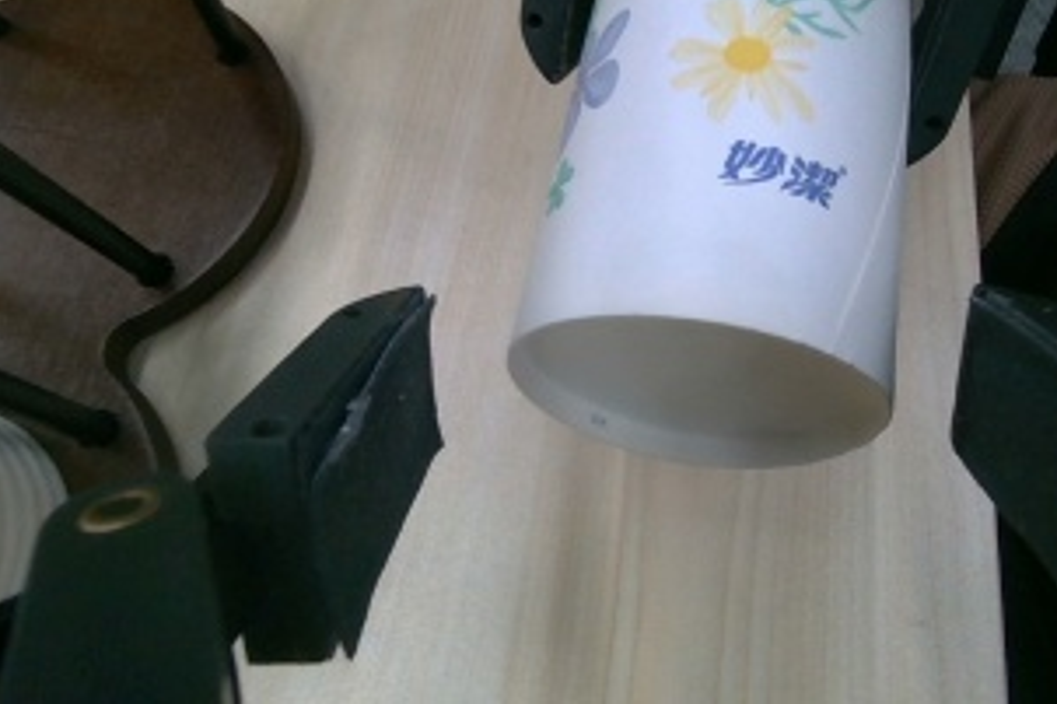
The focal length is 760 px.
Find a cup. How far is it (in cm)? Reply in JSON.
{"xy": [708, 313], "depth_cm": 8.8}
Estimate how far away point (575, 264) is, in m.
0.098
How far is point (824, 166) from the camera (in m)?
0.095
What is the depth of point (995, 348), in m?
0.088
